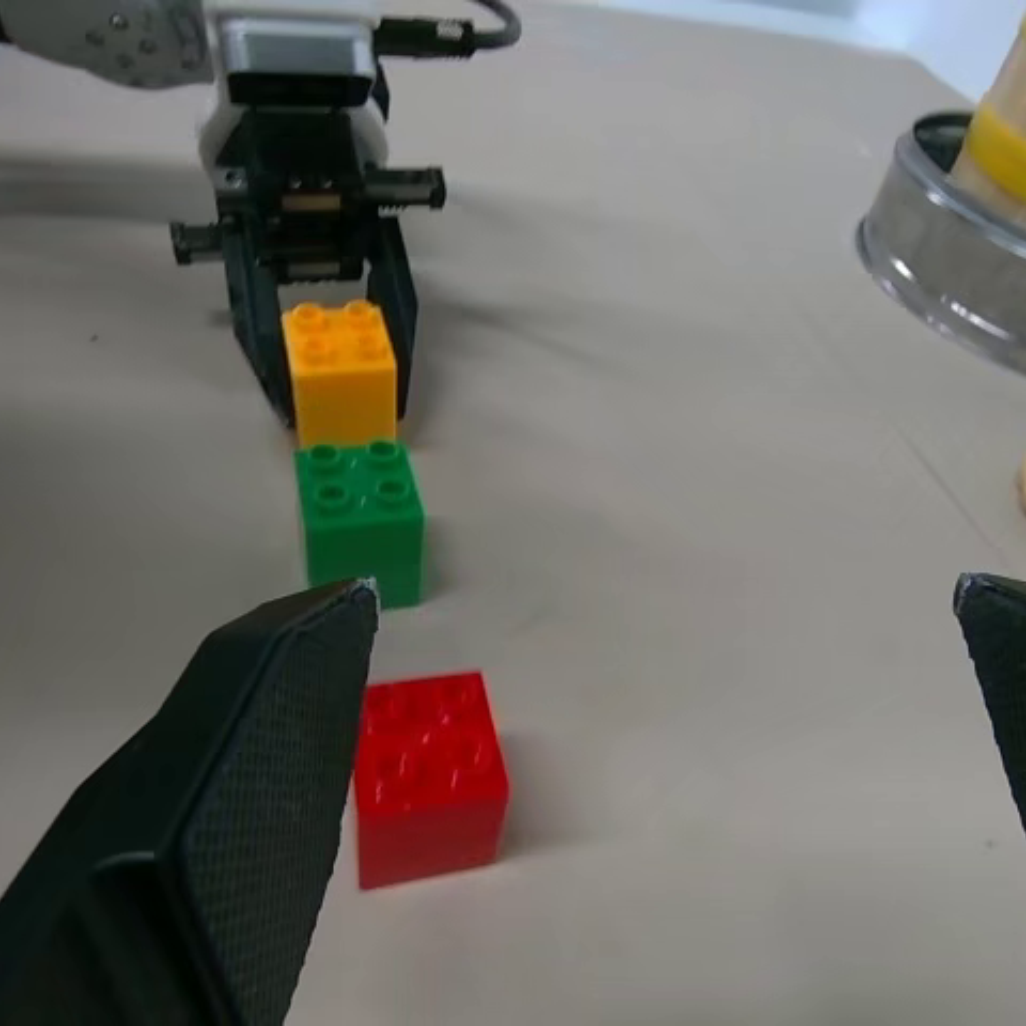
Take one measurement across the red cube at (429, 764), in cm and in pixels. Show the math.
True size ≈ 4.3 cm
Edge pixels: (425, 678), (435, 874)
Size in pixels = √((435 − 425)² + (874 − 678)²) = 196 px
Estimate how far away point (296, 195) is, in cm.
26.8
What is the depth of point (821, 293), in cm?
44.3
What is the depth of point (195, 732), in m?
0.064
